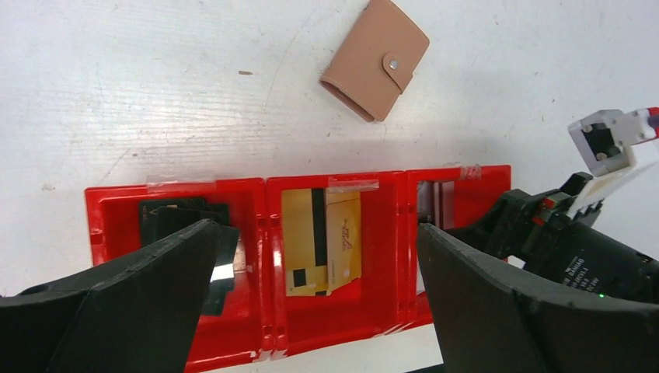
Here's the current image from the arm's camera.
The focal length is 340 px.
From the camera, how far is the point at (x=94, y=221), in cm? About 23.3 cm.
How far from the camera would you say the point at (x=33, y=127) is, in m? Estimated at 0.272 m.
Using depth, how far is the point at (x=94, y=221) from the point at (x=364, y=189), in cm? It comes to 20.4 cm.
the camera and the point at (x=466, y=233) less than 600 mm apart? yep
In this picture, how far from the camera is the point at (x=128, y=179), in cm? Looks like 29.8 cm.
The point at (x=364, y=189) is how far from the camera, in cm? Approximately 29.0 cm.
